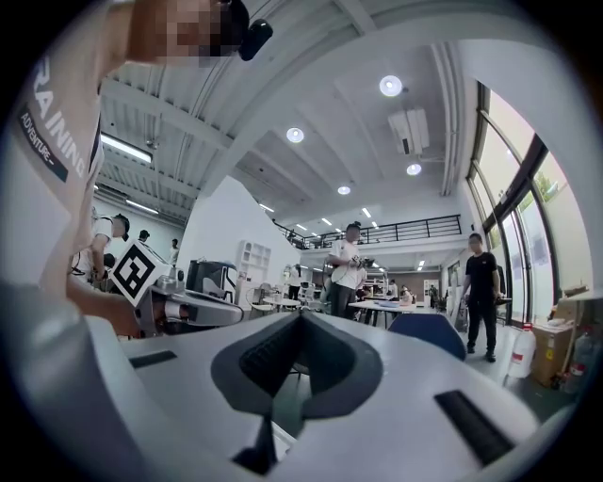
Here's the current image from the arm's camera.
Find the distance between the spot at pixel (353,287) and the camera. -> Estimated at 1.66 metres.
Distance, the spot at pixel (222,248) to the spot at pixel (285,154)? -> Close to 4.63 metres.
What's the range from the camera to the spot at pixel (320,122)? -> Roughly 3.97 metres.
depth check: the spot at pixel (237,252) beyond the spot at pixel (285,135)? True or false? -> false
Let me know the depth of the spot at pixel (222,248). -> Estimated at 3.48 metres.
How distant is the spot at pixel (285,135) from the spot at pixel (353,287)? -> The distance is about 5.65 metres.
the depth at the spot at pixel (227,135)? -> I'd say 1.51 metres.
Please determine how far apart the spot at pixel (320,122) and the spot at pixel (227,135) are. -> Estimated: 3.93 metres.
